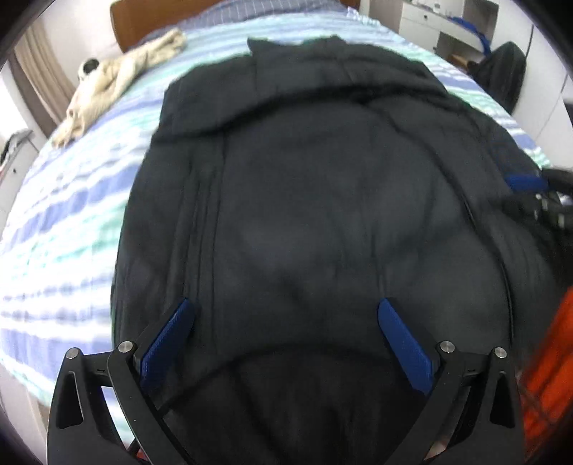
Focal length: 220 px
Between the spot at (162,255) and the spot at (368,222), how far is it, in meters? The distance is about 0.135 m.
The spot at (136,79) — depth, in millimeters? I'd say 384 mm.
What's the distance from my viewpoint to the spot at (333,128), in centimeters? 16.3 cm or so.
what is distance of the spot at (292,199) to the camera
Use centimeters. Looks like 14.2 cm.
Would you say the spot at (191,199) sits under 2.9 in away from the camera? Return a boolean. False
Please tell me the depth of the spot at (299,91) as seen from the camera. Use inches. Approximately 7.3 in.
